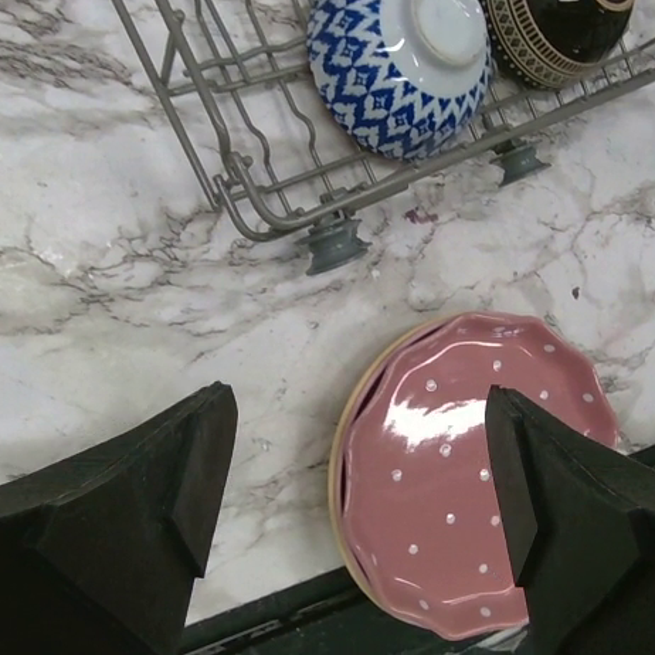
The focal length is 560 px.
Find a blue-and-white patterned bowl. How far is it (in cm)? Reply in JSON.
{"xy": [397, 50], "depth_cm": 28.7}
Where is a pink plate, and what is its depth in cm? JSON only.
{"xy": [418, 513], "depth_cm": 33.3}
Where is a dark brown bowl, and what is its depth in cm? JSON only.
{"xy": [552, 29], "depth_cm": 34.7}
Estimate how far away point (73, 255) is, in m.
0.28
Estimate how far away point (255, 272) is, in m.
0.32
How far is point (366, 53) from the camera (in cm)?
28.8
